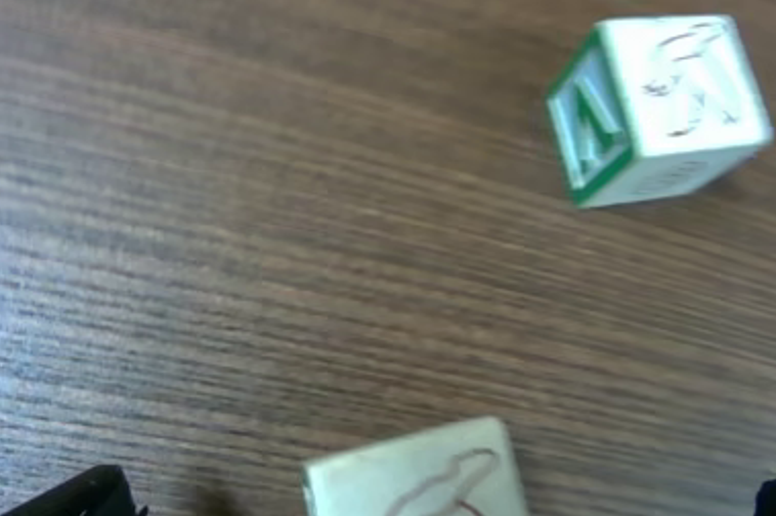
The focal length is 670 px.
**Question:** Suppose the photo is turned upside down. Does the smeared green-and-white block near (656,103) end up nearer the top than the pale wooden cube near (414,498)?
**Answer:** no

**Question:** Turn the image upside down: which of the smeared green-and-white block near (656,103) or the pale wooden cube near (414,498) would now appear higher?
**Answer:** the pale wooden cube

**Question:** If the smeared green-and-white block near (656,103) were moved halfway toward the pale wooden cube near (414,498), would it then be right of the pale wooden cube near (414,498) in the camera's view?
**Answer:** yes

